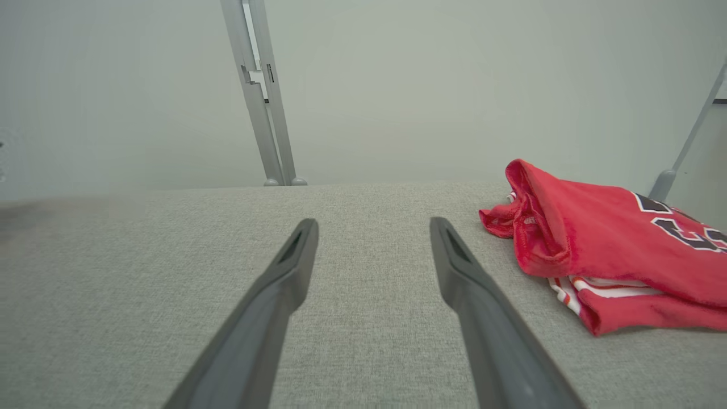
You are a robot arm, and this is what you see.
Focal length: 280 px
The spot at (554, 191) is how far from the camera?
About 24.6 cm
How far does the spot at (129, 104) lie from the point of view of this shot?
About 63.6 cm
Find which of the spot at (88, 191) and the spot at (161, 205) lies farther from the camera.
The spot at (88, 191)
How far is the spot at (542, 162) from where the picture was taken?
About 66.9 cm
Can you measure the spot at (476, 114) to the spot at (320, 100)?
About 34.6 cm
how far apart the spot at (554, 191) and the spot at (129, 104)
About 84.1 cm
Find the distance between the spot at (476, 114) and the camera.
About 61.9 cm
